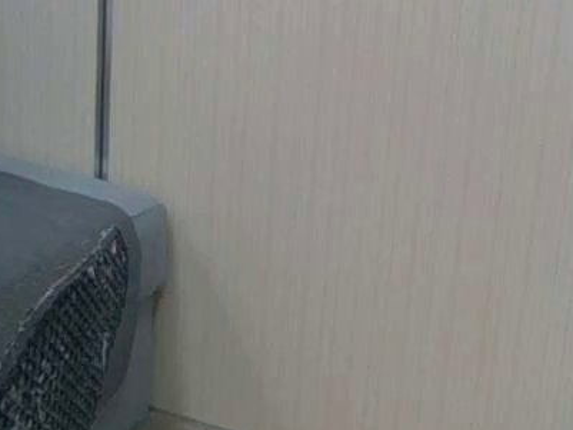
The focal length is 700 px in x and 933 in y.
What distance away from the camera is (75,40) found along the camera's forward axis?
3.665ft

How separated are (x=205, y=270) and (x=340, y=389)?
25.1 centimetres

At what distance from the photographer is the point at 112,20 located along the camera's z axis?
1089 millimetres

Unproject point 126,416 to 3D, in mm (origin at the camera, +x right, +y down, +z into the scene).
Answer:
(-243, 234, 1099)

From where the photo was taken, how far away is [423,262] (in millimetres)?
980

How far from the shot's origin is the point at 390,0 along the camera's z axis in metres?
0.940

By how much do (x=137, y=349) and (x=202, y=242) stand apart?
0.160 meters

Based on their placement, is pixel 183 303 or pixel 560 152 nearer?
pixel 560 152

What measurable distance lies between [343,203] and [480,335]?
0.791 ft

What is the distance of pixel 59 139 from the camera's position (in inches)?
45.48

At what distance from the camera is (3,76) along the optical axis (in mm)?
1172

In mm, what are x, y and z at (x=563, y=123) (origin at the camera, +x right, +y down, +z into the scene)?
(364, -90, 886)

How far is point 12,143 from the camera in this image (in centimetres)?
118.6

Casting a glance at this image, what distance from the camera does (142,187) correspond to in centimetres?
111.6

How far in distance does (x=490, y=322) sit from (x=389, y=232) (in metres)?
0.172

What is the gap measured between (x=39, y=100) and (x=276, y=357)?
48.8cm

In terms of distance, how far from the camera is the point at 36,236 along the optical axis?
857 mm

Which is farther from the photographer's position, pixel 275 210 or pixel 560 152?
pixel 275 210

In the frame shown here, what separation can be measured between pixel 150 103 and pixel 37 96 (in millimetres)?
199

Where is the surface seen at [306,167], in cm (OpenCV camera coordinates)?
(3.1, -5.0, 101.9)
